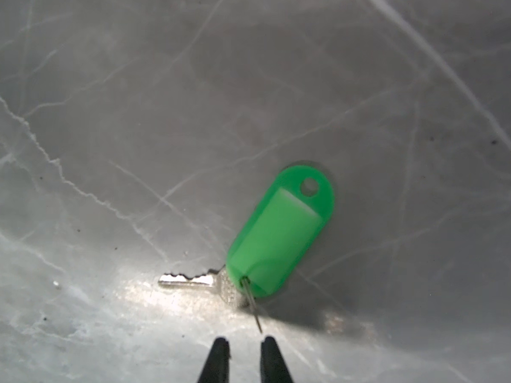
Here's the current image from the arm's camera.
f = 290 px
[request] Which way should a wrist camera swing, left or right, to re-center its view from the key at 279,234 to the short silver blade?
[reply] left
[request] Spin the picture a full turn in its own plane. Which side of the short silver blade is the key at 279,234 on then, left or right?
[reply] right
